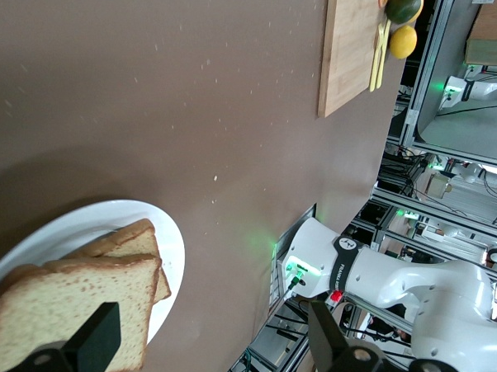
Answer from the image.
Gripper's trailing side when heading for the slice at (46,303), camera view: right or left?
A) right
B) left
A
Which border of the image, right or left, is farther from the plate at (96,220)?
A) right
B) left
A
